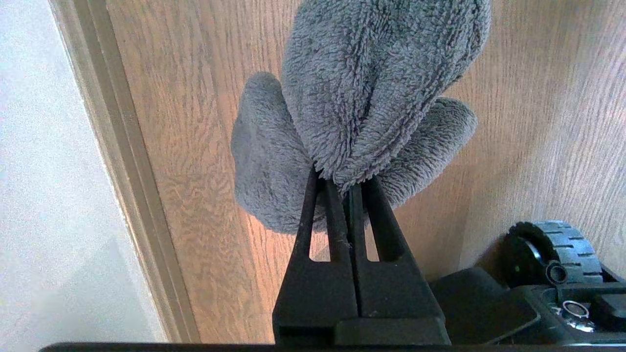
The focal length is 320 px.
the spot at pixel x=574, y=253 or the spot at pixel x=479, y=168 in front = The spot at pixel x=574, y=253.
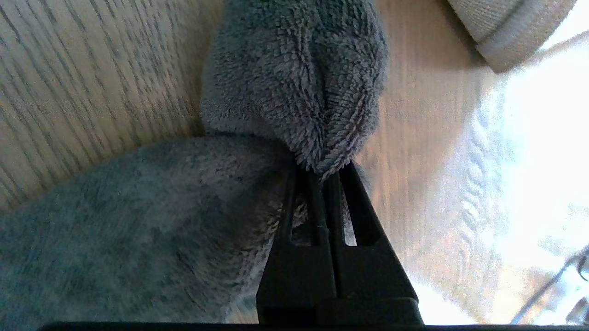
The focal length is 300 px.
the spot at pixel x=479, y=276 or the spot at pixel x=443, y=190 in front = The spot at pixel x=443, y=190.
